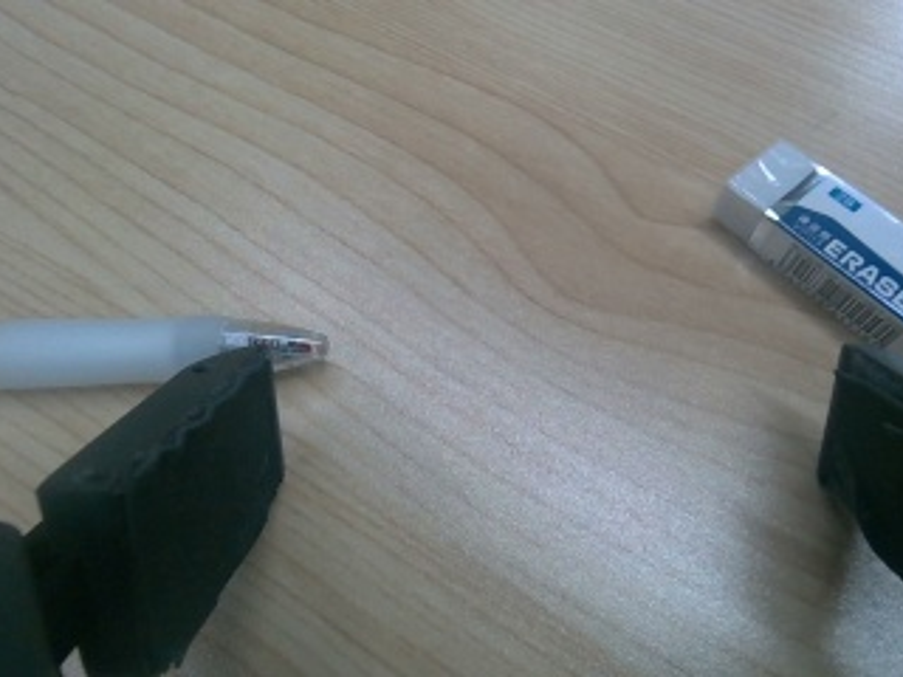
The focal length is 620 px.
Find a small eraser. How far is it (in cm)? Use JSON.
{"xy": [884, 277], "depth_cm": 10.6}
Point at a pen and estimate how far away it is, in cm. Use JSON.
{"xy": [12, 354], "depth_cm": 10.0}
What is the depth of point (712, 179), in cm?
12.9
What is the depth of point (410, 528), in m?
0.096
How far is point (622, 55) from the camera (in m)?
0.147
